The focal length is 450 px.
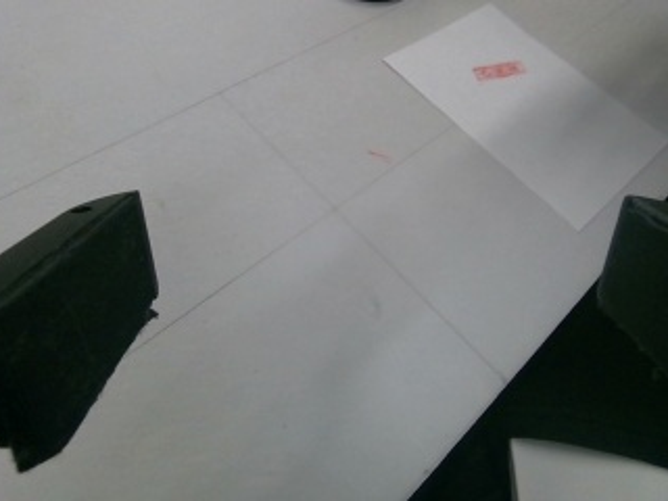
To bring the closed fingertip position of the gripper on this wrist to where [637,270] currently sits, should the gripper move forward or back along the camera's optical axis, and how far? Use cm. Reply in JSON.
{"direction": "back", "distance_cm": 3.3}

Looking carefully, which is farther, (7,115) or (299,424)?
(7,115)

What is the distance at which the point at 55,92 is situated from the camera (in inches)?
8.96

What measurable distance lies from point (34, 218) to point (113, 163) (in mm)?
41

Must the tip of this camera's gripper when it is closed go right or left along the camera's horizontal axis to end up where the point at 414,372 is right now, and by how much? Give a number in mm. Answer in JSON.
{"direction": "right", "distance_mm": 25}

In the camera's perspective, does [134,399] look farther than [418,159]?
No

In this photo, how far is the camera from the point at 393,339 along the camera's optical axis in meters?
0.189

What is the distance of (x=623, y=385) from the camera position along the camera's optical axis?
20.7cm

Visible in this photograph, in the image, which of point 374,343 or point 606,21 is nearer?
point 374,343

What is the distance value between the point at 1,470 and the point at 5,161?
130mm

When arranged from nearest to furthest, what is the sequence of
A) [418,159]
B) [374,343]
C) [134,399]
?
[134,399]
[374,343]
[418,159]

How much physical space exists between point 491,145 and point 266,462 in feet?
0.639

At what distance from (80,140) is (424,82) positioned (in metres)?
0.186

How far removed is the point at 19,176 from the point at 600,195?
0.941 feet

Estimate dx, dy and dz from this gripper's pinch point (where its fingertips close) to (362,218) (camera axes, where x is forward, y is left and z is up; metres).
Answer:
(0.108, -0.006, 0.011)

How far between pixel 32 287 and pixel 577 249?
0.752 ft

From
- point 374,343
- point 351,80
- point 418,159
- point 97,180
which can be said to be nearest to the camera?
point 374,343

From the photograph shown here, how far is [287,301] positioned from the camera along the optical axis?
19.1cm

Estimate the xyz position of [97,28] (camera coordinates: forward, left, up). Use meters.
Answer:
(0.253, 0.131, 0.123)

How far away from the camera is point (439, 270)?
8.16 inches

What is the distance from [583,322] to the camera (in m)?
0.216

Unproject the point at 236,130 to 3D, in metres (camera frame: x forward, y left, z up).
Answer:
(0.231, 0.049, 0.061)

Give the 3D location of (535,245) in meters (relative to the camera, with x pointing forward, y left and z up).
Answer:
(0.221, -0.100, 0.003)

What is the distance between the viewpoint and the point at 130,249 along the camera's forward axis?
81mm

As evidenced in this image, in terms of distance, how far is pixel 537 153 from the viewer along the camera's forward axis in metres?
0.250

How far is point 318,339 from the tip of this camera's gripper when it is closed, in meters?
0.088

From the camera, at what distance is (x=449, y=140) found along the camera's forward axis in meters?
0.246
